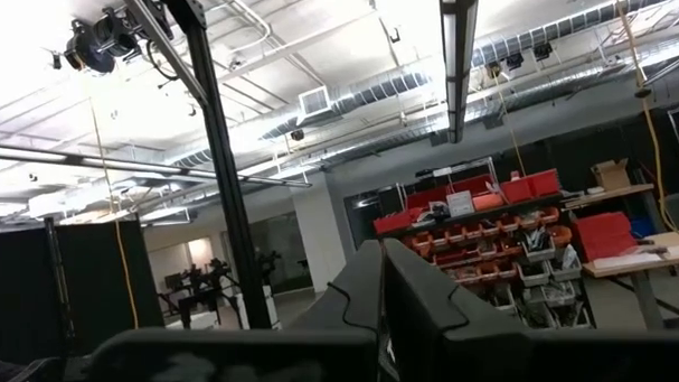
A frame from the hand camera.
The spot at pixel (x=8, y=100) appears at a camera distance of 121.0 inches.
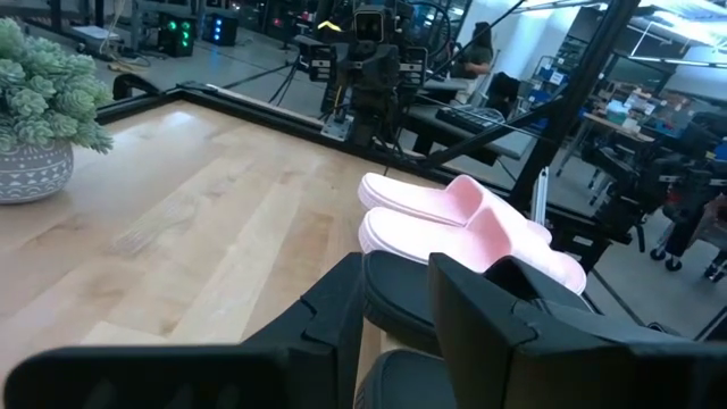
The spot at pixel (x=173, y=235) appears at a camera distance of 14.1 inches.
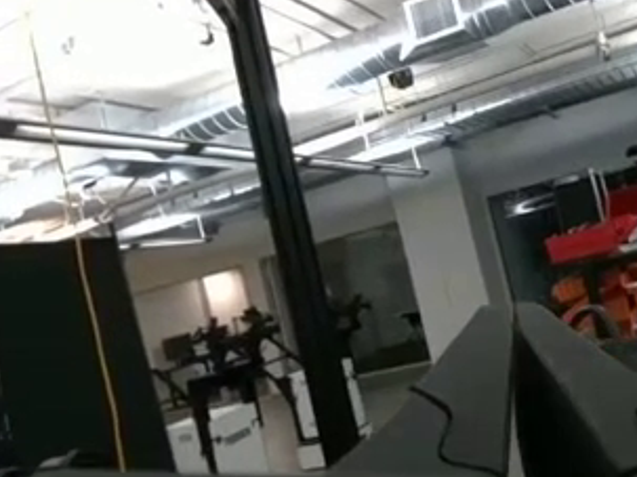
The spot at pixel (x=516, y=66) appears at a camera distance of 190.8 inches.
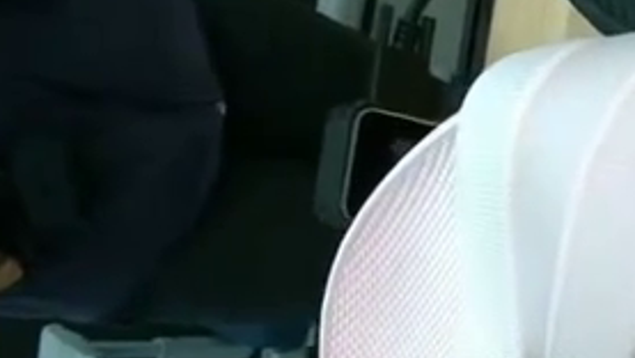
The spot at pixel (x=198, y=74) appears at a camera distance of 25.8 inches.
